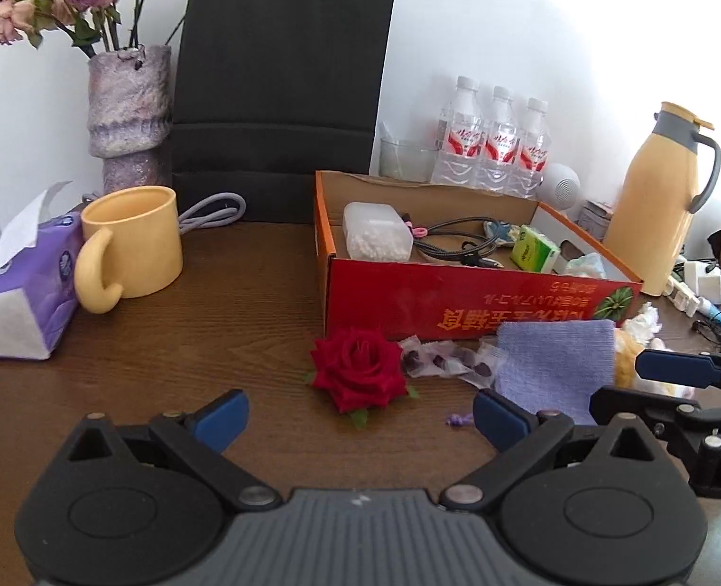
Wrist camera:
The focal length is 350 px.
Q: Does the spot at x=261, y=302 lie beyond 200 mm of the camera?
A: Yes
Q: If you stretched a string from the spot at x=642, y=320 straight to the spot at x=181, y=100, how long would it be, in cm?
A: 55.7
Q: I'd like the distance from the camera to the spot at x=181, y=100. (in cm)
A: 34.8
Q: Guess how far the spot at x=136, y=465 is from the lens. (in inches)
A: 2.3
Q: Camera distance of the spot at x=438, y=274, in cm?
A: 23.9
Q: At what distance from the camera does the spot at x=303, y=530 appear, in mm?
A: 48
